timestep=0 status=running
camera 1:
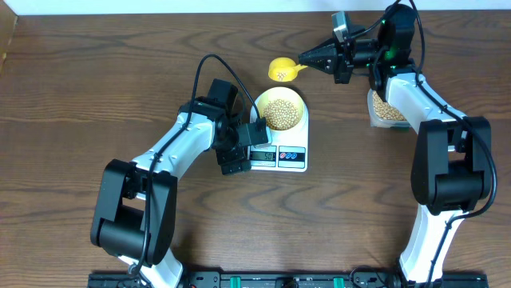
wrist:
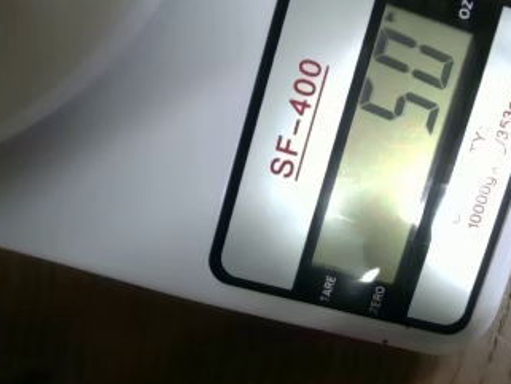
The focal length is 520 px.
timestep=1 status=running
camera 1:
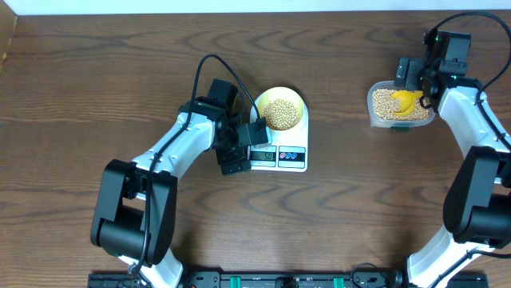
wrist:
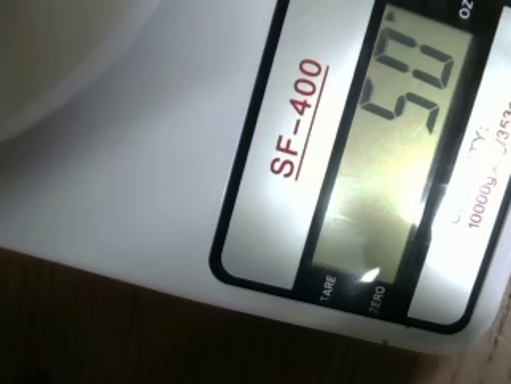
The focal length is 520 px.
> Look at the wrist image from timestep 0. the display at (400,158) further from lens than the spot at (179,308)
No
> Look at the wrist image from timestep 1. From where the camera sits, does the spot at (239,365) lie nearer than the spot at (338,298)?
No
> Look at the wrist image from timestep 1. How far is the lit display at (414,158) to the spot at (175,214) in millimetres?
48 mm
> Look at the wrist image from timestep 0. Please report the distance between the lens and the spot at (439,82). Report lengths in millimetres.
About 99 mm.
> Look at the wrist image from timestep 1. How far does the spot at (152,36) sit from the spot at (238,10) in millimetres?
roughly 16 mm
